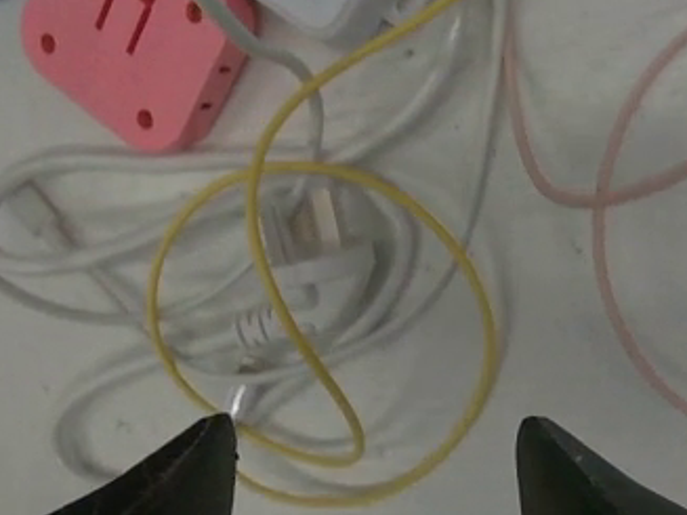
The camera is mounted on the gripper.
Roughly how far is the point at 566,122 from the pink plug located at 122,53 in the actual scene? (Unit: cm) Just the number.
13.1

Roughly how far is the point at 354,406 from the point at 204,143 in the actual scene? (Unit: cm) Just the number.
9.6

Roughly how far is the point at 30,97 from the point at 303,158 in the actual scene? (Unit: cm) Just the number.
10.0

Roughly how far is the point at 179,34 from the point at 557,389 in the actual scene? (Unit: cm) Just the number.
15.1

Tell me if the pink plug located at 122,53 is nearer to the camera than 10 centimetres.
No.

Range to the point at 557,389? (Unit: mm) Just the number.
243

